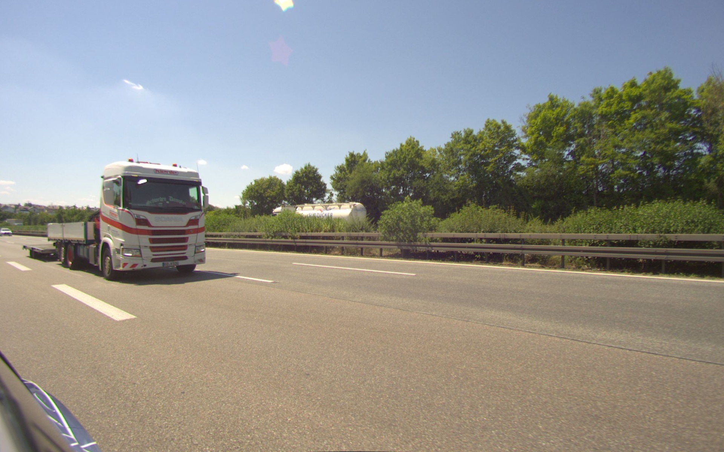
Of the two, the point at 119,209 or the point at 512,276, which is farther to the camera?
the point at 119,209

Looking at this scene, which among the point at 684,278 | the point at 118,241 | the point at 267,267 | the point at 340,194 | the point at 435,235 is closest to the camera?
the point at 684,278

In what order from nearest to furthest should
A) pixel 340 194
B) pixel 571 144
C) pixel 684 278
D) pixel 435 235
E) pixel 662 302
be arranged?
pixel 662 302
pixel 684 278
pixel 435 235
pixel 571 144
pixel 340 194

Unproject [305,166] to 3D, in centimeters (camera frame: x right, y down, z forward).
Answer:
(-806, -902, 5970)

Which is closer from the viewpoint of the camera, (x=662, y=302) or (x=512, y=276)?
(x=662, y=302)

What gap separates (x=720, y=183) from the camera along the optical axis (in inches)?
1079

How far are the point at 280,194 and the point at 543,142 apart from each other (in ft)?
128

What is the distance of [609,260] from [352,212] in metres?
24.4

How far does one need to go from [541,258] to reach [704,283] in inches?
197

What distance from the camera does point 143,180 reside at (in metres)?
12.9

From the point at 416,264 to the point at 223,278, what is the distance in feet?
23.9

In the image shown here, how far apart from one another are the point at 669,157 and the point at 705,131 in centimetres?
350

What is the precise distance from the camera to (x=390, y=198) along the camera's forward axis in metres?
47.9

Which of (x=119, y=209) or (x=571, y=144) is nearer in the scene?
(x=119, y=209)

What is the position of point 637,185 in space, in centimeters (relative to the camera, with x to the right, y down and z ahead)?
(2410, -328, 3226)

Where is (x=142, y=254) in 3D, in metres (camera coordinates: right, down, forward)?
(-7.20, 0.98, 12.65)

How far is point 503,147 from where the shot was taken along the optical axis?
39.0 metres

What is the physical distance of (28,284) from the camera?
35.2ft

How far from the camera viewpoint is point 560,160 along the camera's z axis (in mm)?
34886

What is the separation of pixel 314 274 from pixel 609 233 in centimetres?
960

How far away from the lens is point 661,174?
3005cm

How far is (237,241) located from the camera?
86.8 ft

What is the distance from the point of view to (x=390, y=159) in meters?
47.0
